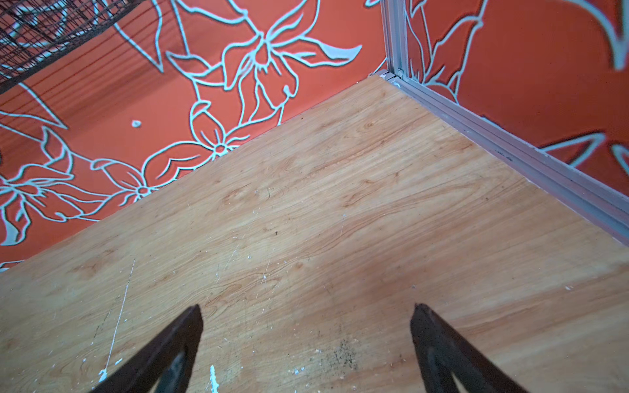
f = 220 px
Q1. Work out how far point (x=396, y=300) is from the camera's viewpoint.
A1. About 20.6 cm.

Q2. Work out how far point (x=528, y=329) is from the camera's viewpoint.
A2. About 16.3 cm.

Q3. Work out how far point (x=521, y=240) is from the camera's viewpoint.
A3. About 19.8 cm.

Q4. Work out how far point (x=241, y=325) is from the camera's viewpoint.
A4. About 24.8 cm.

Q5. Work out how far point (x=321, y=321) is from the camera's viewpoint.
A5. About 21.9 cm.

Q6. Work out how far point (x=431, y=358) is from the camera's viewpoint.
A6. About 8.1 cm.

